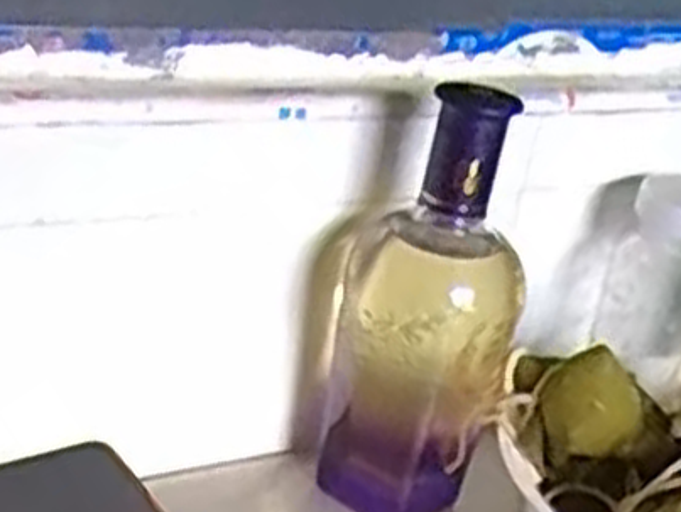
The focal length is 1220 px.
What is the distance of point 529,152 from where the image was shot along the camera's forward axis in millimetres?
665

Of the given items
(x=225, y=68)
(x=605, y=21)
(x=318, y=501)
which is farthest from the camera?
(x=605, y=21)

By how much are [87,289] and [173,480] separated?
0.13 m

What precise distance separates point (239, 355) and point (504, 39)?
22.0 centimetres

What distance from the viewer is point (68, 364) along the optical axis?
55.7 cm

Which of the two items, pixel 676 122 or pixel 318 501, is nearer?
pixel 318 501

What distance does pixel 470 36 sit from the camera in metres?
0.65

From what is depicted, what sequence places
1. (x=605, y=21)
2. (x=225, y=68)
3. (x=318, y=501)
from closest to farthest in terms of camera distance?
(x=225, y=68) → (x=318, y=501) → (x=605, y=21)

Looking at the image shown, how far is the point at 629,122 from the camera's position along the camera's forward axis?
2.292ft

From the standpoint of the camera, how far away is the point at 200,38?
558mm

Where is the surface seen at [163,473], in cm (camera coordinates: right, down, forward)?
(-9.1, 11.2, 61.7)

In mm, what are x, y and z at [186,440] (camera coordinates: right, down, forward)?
(-79, 95, 619)

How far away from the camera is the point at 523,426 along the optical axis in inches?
21.85

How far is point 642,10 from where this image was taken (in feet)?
2.34

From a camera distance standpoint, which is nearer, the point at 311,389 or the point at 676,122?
the point at 311,389

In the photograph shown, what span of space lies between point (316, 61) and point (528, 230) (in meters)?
0.17

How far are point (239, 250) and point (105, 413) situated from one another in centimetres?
10.2

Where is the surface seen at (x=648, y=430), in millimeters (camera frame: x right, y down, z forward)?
(138, 79, 562)

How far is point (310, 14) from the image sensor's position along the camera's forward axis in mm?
589

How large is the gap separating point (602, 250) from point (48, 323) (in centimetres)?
35.0

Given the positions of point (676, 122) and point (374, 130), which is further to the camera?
point (676, 122)

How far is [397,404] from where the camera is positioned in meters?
0.59

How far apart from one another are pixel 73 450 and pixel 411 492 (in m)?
0.17
